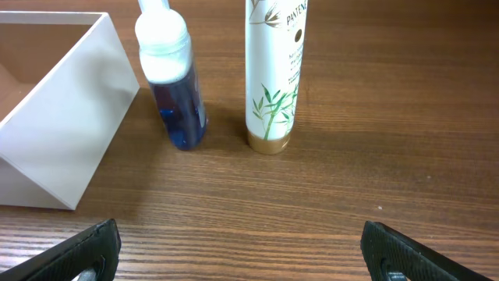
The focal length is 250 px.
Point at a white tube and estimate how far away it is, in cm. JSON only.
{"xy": [276, 16], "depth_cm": 16.5}
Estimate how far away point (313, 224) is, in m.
0.227
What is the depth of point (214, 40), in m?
0.432
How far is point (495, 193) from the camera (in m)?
0.242
